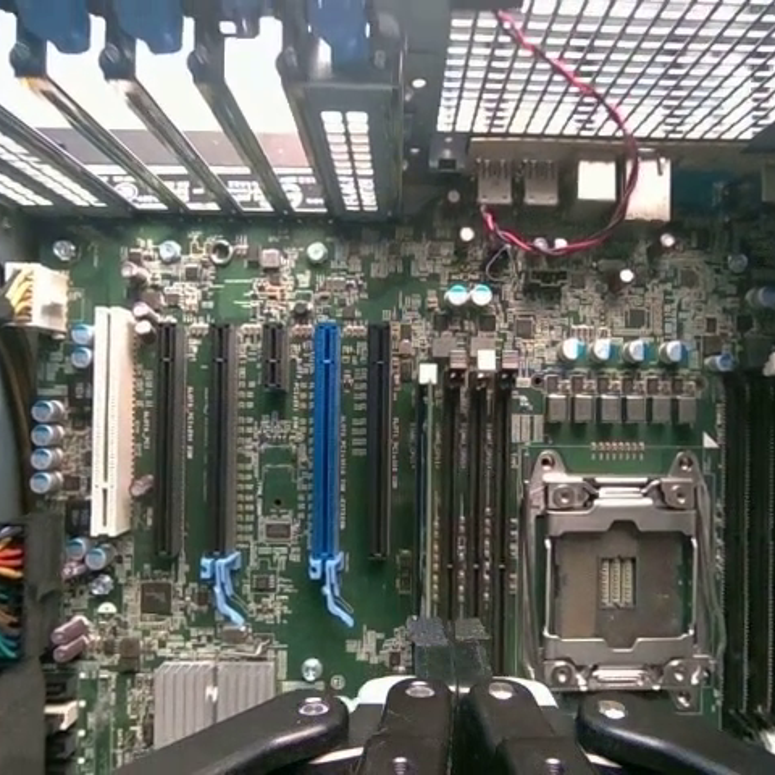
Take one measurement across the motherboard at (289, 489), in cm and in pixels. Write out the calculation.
True span ~ 27.8 cm
Endpoints: (43, 500), (730, 471)
Span in pixels = sqrt((730 - 43)**2 + (500 - 471)**2) = 688 px
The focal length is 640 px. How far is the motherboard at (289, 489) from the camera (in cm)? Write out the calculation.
Distance from the camera = focal length * true span / span in pixels = 640 * 27.8 / 688 = 25.9 cm
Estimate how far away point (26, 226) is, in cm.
25.2
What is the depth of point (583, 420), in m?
0.252
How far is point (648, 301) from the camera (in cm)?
26.0
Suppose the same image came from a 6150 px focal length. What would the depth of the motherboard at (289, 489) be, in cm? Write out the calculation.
Distance from the camera = focal length * true span / span in pixels = 6150 * 27.8 / 688 = 248.5 cm
